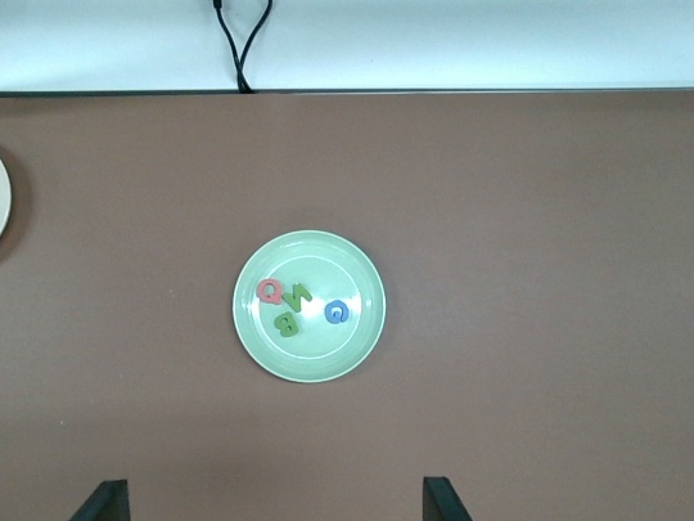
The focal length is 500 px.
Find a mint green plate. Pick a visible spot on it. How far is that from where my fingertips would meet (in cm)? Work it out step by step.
Where the fingertips would meet: at (276, 486), depth: about 16.4 cm
Mint green plate: at (312, 329), depth: about 66.1 cm
Ahead = object depth - fingertip depth = 66.1 - 16.4 = 49.7 cm
Right of the fingertips: about 1.6 cm
Down from the fingertips: about -2.8 cm
Distance = sqrt(ahead^2 + right^2 + down^2) = sqrt(49.7^2 + 1.6^2 + (-2.8)^2) = 49.8 cm
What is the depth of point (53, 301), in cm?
67.5
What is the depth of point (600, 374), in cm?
65.6
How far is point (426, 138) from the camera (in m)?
0.687
